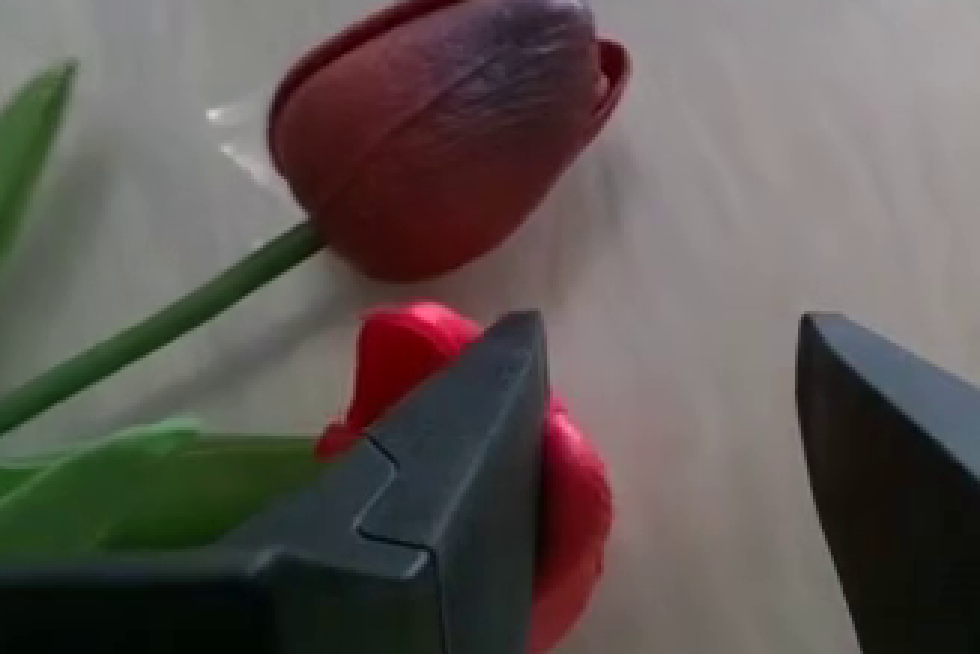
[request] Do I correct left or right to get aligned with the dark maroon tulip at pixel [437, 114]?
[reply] left
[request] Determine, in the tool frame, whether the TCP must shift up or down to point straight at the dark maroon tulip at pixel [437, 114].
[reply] up
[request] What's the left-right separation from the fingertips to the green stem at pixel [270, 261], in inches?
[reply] left 2 in
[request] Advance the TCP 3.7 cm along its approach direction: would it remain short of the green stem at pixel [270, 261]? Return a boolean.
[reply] false
